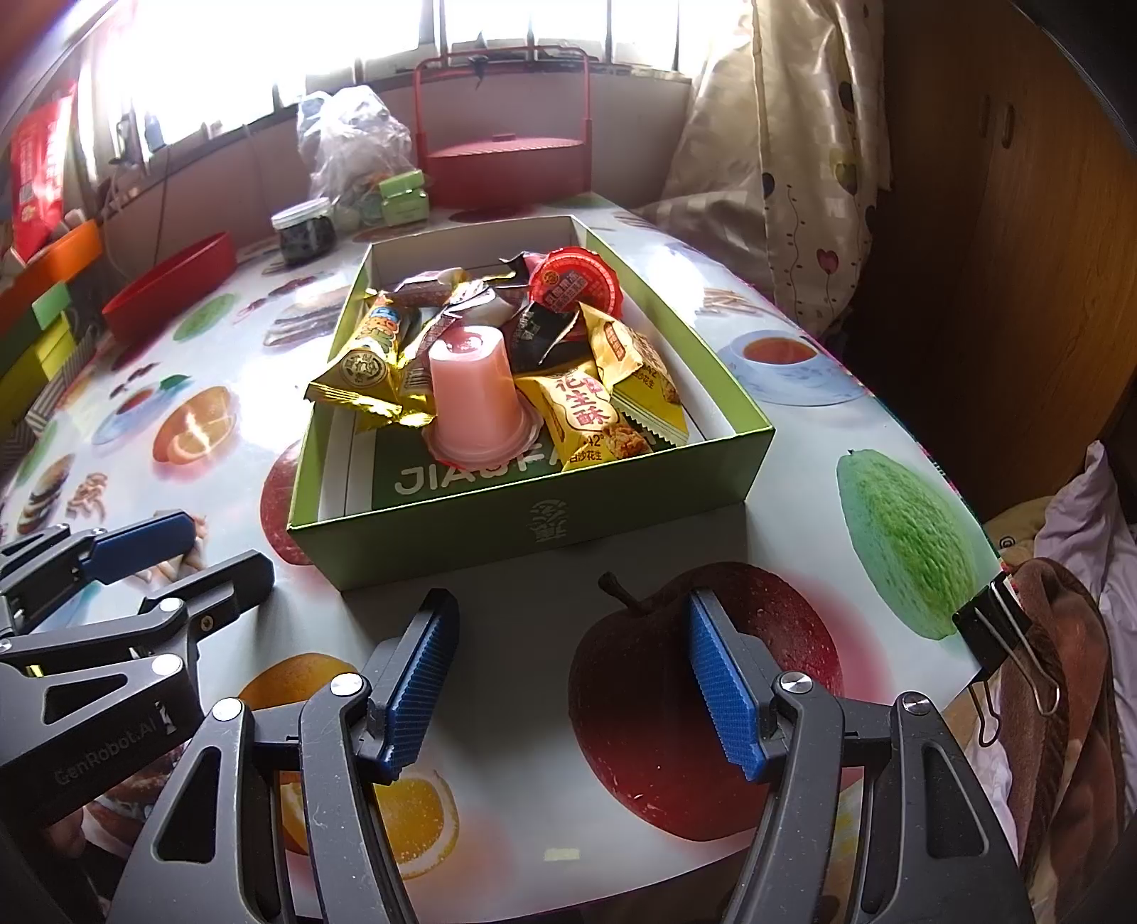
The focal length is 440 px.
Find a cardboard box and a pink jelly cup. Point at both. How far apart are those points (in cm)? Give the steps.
Cardboard box: pixel (503, 517), depth: about 11.9 cm
Pink jelly cup: pixel (483, 425), depth: about 15.5 cm
Gap across the image: about 3.3 cm
Depth gap = 15.5 - 11.9 = 3.6 cm
Distance = sqrt(gap across the image^2 + depth gap^2) = sqrt(3.3^2 + 3.6^2) = 4.9 cm
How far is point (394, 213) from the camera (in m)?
0.384
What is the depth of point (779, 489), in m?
0.154
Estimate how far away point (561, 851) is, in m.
0.080
